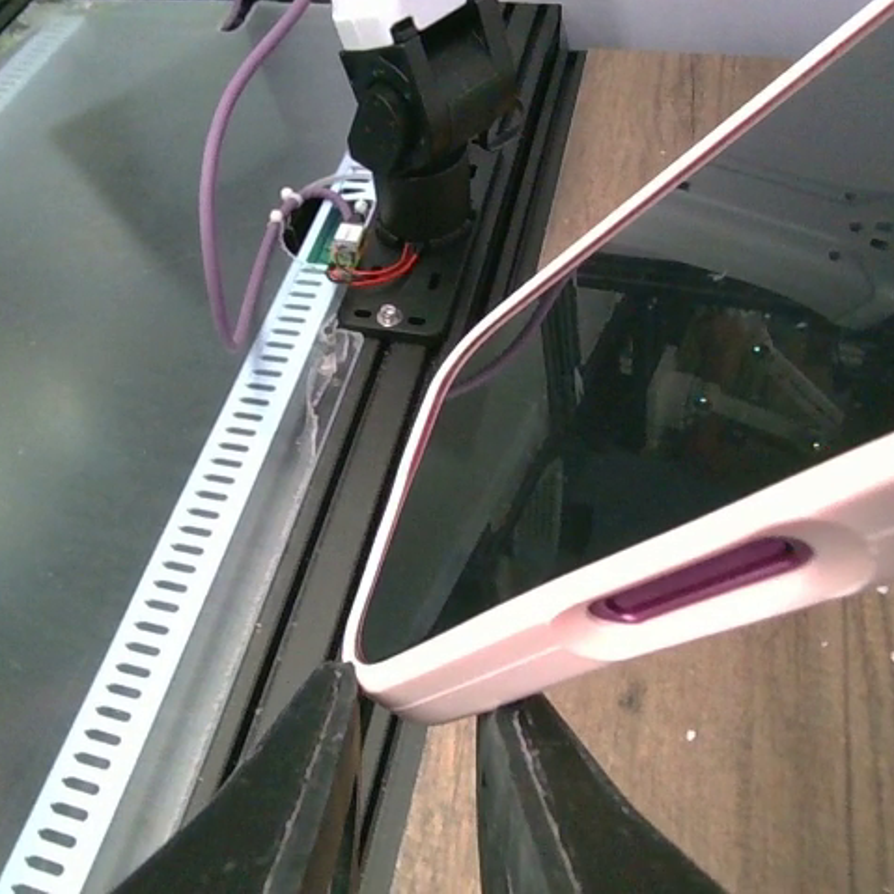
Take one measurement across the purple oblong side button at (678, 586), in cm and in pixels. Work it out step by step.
Physical size ≈ 1.9 cm
Edges: (594, 616), (804, 544)
Apparent size = √((804 − 594)² + (616 − 544)²) = 222 px
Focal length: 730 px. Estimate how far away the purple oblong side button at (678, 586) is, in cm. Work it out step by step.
Depth = focal length × physical size / apparent size = 730 × 1.9 / 222 = 6.2 cm
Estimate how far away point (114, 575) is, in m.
0.388
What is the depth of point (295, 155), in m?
0.569
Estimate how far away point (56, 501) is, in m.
0.418
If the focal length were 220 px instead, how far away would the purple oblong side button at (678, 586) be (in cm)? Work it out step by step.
Depth = focal length × physical size / apparent size = 220 × 1.9 / 222 = 1.9 cm
